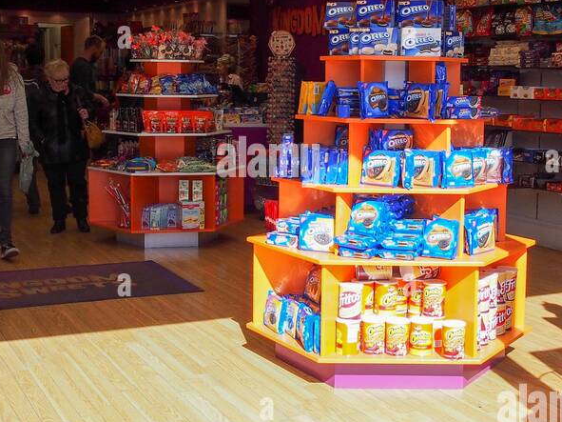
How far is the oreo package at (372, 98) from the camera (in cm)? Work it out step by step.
Edges: (374, 82), (374, 118)
Physical size ≈ 17.7 cm
Size in the image = 118 − 82 = 36 px
Focal length ≈ 960 px
Depth = focal length × physical size ÷ size in the image = 960 × 17.7 ÷ 36 = 472.0 cm
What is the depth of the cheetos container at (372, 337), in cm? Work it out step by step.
Edges: (372, 313), (372, 356)
Physical size ≈ 20.7 cm
Size in the image = 356 − 313 = 43 px
Depth = focal length × physical size ÷ size in the image = 960 × 20.7 ÷ 43 = 462.1 cm
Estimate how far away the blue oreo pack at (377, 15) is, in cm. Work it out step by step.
Edges: (354, 13), (395, 13)
Physical size ≈ 21.3 cm
Size in the image = 395 − 354 = 41 px
Depth = focal length × physical size ÷ size in the image = 960 × 21.3 ÷ 41 = 498.7 cm
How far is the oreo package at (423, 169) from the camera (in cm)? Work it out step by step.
Edges: (402, 165), (444, 165)
Physical size ≈ 20.4 cm
Size in the image = 444 − 402 = 42 px
Depth = focal length × physical size ÷ size in the image = 960 × 20.4 ÷ 42 = 466.3 cm
